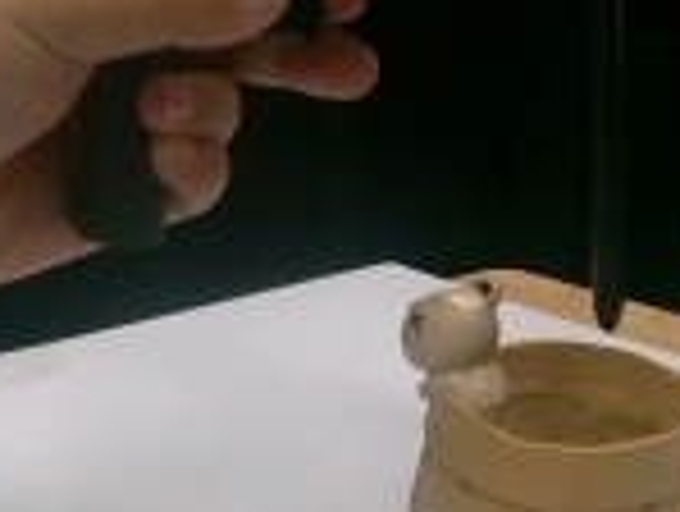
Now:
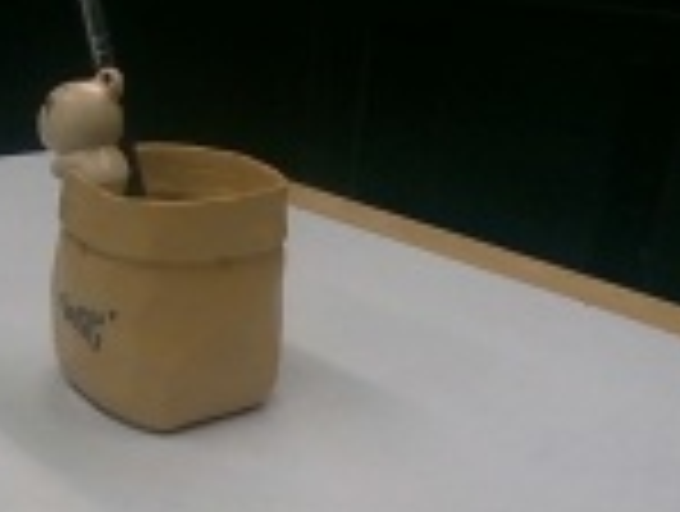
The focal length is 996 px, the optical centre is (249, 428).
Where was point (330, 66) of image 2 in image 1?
[574, 125]
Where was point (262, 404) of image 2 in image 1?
out of view
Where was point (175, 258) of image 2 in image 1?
[589, 508]
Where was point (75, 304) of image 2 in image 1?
out of view
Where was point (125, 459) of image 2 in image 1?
out of view
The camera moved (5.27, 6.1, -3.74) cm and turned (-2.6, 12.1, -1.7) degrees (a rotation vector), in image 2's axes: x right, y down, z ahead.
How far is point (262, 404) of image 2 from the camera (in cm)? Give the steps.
In image 1: out of view, so can't triangulate
Depth ≈ 34.8 cm
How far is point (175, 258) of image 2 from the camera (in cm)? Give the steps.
In image 1: (589, 508)
Lens distortion: small
With the camera's turn undone = (589, 508) rotated by (2.6, -12.1, 1.7) degrees = (365, 466)
Disparity in y = 466 - 258 = 208 px
Pixels from centre = 466 - 428 = 38 px
Depth = (focal length * move down - pixels from centre * move ahead) / disparity = (996 * 6.1 - 38 * (-3.74)) / 208 = (6075.6 - (-142.12)) / 208 = 6217.72 / 208 = 29.9 cm
